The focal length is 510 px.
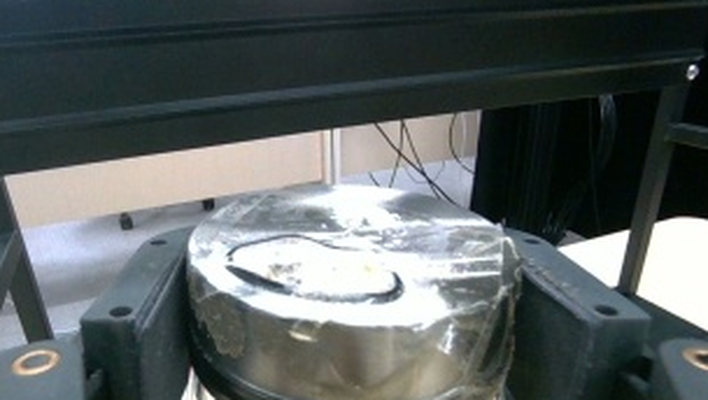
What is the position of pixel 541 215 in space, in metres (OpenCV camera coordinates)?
(0.515, 0.044, 1.465)

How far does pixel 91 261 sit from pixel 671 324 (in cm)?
189.1

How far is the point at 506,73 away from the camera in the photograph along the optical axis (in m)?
0.275

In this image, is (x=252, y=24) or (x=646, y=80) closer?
(x=252, y=24)

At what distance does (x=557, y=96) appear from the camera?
0.975 feet

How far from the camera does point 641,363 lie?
7.4 cm

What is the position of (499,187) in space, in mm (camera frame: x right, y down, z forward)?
(400, -34, 1461)

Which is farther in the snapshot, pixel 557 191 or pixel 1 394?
pixel 557 191

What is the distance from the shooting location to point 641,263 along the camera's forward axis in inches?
15.19

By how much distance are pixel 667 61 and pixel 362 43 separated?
0.201 metres

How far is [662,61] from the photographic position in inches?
12.64

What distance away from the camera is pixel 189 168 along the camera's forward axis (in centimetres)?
143.8

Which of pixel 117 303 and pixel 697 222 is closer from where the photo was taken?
pixel 117 303

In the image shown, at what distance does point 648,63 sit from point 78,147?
31.2cm

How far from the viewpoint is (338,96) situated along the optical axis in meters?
0.237

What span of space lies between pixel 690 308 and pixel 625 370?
38.9cm

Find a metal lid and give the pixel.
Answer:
(352,296)

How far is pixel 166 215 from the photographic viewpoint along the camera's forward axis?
7.319ft
